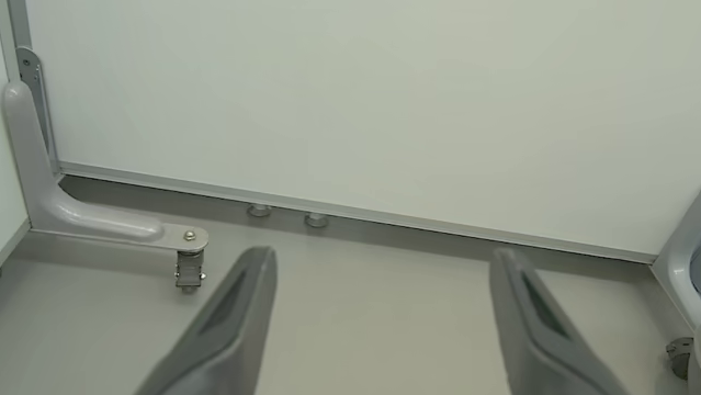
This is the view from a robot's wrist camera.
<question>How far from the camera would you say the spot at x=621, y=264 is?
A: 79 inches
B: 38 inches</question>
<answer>B</answer>
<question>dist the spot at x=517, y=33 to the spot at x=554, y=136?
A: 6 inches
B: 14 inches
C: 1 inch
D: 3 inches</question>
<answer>A</answer>
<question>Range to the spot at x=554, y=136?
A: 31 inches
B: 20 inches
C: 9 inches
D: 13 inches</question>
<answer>A</answer>
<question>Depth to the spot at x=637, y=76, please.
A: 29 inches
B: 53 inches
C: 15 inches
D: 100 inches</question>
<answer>A</answer>
